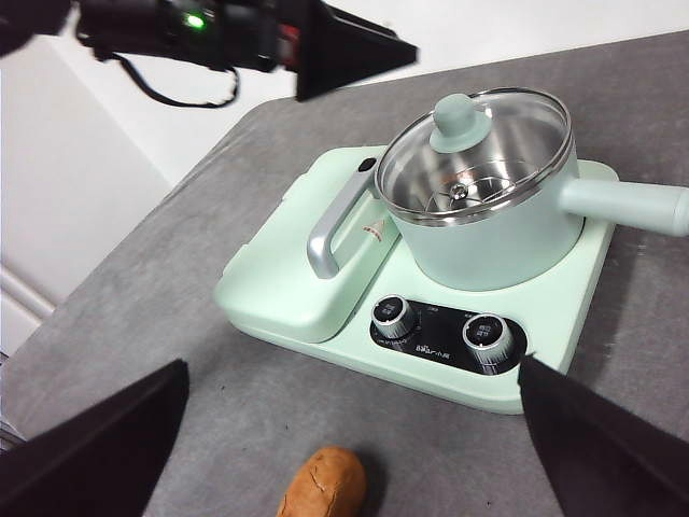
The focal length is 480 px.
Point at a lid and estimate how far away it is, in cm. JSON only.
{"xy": [475, 156], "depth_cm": 38.9}
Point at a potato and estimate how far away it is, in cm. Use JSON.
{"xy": [328, 485], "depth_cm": 35.4}
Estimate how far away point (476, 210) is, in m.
0.346
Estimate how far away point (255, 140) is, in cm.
98.9
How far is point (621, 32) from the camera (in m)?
0.667
